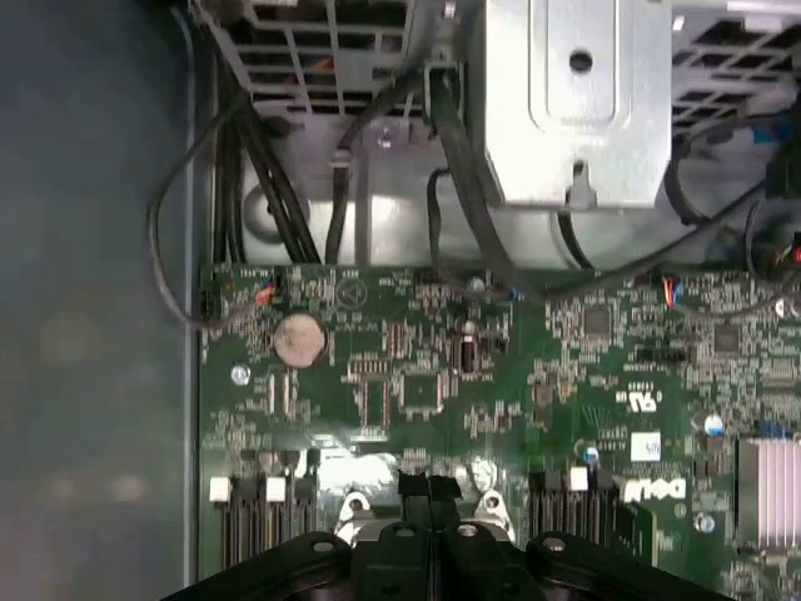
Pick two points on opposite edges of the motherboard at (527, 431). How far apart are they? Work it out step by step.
True span ≈ 25.2 cm
Opposite edges: (199, 428), (792, 435)
Span in the image = √((792 − 199)² + (435 − 428)²) = 593 px
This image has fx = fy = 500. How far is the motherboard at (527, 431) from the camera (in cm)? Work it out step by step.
Distance = focal length × true span ÷ span in the image = 500 × 25.2 ÷ 593 = 21.2 cm
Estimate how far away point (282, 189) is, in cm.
20.8
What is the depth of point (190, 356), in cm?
19.3
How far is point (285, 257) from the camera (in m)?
0.217
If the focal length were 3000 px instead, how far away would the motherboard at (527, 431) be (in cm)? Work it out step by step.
Distance = focal length × true span ÷ span in the image = 3000 × 25.2 ÷ 593 = 127.5 cm
